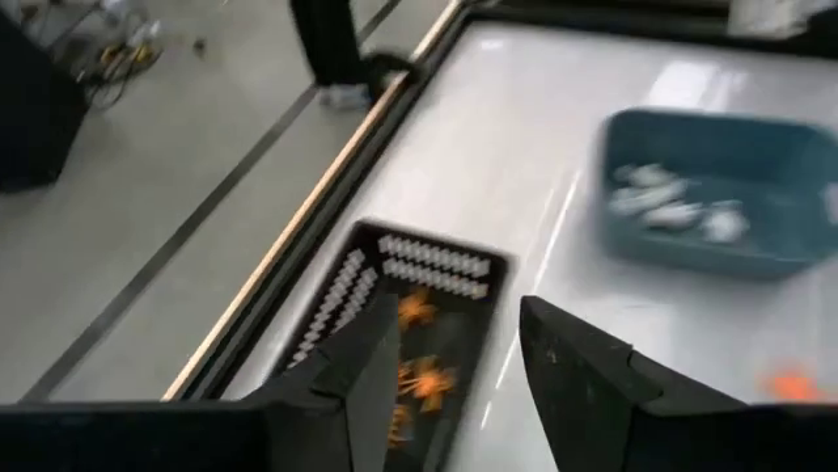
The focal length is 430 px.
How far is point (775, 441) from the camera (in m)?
0.038
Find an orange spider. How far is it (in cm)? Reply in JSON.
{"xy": [432, 382], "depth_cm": 27.0}
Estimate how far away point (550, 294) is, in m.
0.300
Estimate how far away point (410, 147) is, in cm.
40.4
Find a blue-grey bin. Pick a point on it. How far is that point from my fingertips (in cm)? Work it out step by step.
Where the fingertips would meet: at (462, 314), depth ≈ 11.0 cm
Blue-grey bin: at (754, 161), depth ≈ 31.2 cm
Ahead = object depth - fingertip depth = 31.2 - 11.0 = 20.2 cm
Right of the fingertips ≈ 23.7 cm
Down from the fingertips ≈ -7.7 cm
Total distance = √(ahead² + right² + down²) = √(20.2² + 23.7² + (-7.7)²) = 32.1 cm
